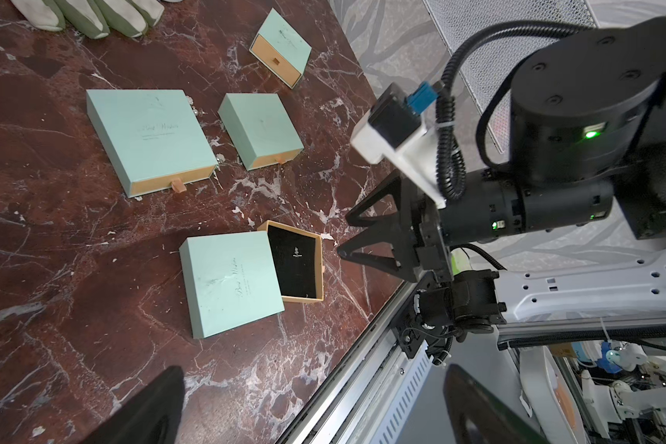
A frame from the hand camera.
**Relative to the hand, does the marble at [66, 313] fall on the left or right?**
Left.

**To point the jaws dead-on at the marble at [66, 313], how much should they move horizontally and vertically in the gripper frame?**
0.206 meters to the left, 0.067 meters down.

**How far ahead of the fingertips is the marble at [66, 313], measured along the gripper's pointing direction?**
0.102 meters.

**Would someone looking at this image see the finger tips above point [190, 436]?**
Yes.

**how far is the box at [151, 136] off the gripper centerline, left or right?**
0.166 meters to the left.

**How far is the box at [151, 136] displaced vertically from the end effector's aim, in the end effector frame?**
0.049 meters up.

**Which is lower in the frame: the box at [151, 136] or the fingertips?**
The fingertips.

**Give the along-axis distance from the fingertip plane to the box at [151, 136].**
0.217 meters.

